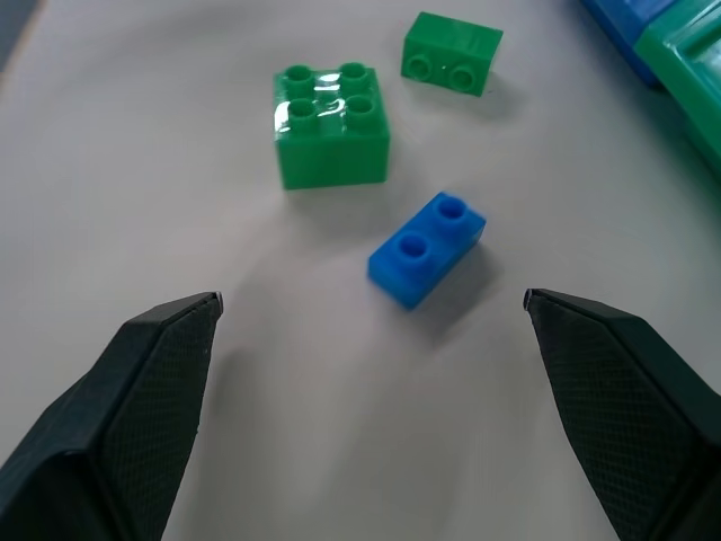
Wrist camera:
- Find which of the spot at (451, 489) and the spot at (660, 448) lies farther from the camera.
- the spot at (451, 489)
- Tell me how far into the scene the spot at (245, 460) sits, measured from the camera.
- 9.2 cm
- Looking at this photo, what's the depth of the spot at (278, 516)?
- 8.7 cm
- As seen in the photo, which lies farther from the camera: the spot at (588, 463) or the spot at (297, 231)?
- the spot at (297, 231)
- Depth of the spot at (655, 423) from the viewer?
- 6.1 cm
